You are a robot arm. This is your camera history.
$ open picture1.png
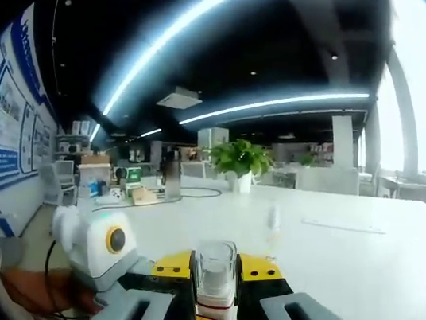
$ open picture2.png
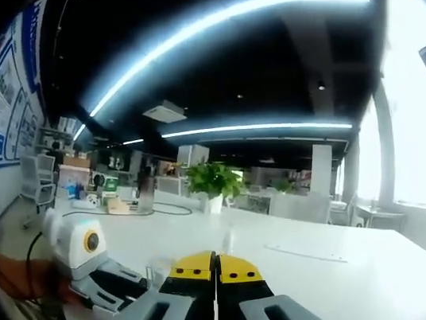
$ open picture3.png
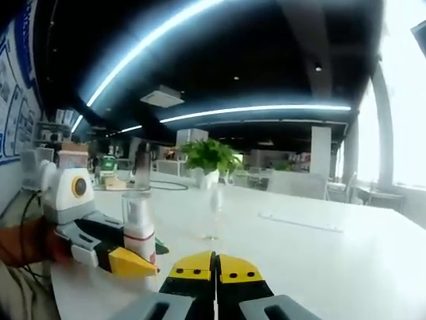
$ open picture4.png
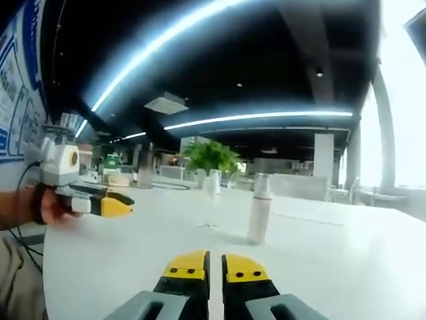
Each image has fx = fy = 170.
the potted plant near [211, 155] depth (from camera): 980 mm.
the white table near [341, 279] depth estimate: 118 mm.
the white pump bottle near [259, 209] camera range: 263 mm.
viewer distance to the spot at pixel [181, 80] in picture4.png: 3176 mm.
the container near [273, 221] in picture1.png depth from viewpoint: 273 mm.
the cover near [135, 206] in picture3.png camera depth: 144 mm.
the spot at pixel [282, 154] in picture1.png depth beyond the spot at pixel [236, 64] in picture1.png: 2482 mm.
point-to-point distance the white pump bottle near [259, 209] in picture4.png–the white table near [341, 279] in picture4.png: 175 mm.
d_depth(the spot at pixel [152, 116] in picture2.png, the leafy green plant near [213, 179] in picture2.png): 3333 mm.
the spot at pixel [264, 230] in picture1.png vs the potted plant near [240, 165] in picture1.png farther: The potted plant near [240, 165] in picture1.png.
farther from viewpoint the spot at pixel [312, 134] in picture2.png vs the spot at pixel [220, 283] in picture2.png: The spot at pixel [312, 134] in picture2.png.
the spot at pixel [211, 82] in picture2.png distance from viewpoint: 2873 mm.
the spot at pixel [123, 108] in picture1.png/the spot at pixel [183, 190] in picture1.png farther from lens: The spot at pixel [123, 108] in picture1.png.
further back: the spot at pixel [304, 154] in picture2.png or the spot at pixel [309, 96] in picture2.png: The spot at pixel [304, 154] in picture2.png.
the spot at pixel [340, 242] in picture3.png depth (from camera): 288 mm.
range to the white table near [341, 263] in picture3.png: 197 mm.
